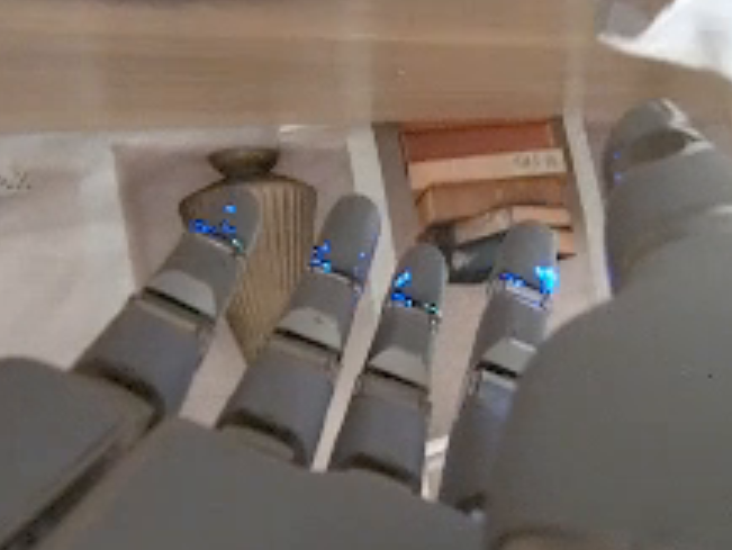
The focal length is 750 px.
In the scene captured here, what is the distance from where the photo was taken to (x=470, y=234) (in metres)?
0.470

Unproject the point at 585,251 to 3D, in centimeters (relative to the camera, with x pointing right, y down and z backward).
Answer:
(15.3, -1.5, -51.0)

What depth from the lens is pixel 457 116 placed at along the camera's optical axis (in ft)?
1.491

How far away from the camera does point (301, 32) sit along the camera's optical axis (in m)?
0.249

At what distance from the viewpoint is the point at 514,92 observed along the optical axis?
40.6cm

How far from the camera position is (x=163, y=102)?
329 mm

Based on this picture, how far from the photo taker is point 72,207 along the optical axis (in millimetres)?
379

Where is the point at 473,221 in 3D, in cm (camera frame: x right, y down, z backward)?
(7.0, -3.1, -47.1)

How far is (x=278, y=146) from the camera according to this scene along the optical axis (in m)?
0.425

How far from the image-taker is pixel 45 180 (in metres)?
0.375

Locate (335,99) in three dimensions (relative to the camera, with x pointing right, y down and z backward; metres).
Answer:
(-0.013, -0.077, -0.361)

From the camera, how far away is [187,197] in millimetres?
401
